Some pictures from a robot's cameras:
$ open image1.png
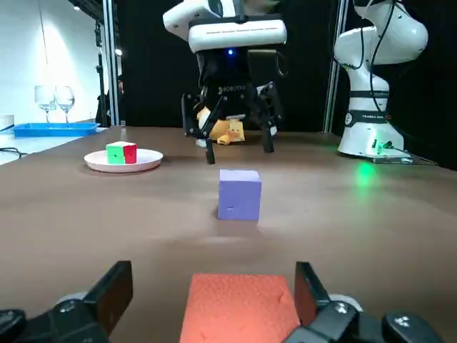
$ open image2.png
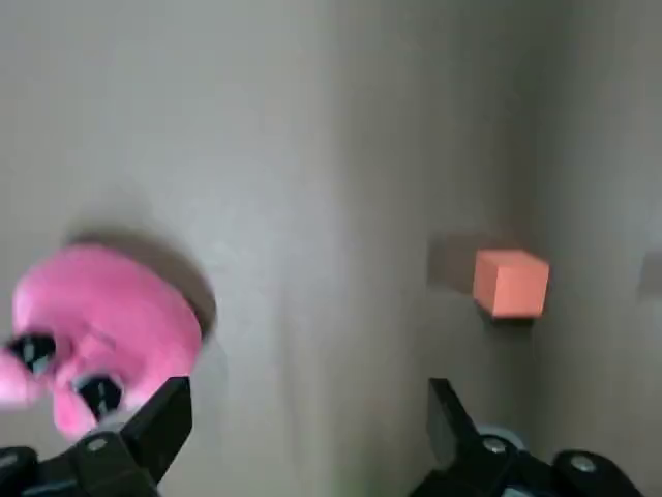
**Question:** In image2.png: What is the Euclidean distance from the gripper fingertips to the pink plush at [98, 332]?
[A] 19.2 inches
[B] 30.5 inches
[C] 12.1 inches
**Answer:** C

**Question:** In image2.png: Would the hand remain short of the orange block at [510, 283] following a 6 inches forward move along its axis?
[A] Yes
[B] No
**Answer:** A

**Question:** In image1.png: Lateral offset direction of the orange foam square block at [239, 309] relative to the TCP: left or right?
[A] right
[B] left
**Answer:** A

